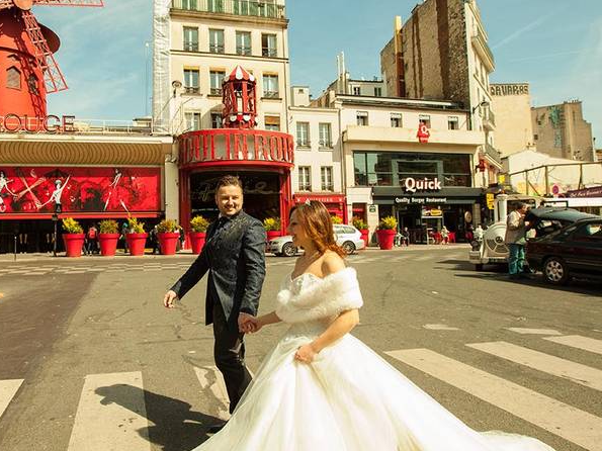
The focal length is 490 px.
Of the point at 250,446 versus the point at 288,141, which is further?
the point at 288,141

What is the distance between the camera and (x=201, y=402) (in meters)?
3.93

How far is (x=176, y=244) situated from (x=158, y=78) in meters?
12.3

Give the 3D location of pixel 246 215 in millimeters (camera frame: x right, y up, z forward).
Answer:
(-403, 71, 3535)

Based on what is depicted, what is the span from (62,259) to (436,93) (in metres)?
32.9

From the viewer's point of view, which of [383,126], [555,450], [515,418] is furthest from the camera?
[383,126]

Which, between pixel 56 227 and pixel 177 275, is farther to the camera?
pixel 56 227

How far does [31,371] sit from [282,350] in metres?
3.42

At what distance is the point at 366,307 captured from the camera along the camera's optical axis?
838cm

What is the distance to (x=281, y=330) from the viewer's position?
691 centimetres

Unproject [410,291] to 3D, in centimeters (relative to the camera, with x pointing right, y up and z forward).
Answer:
(217, -133, 1039)

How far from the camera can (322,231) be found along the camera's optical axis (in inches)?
108

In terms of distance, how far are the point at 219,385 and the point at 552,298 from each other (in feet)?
23.7

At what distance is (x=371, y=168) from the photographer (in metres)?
35.2

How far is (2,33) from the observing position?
90.6 ft

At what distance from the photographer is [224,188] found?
350 cm

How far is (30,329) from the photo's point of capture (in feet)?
22.3

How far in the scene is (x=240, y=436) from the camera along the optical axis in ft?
7.90

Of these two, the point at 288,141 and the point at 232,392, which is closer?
the point at 232,392

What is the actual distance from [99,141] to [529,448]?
90.4ft

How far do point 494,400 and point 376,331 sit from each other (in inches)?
105

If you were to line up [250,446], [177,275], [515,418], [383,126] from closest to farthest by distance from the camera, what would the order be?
[250,446], [515,418], [177,275], [383,126]

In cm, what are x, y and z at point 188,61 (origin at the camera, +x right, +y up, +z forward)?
(-726, 1058, 3074)
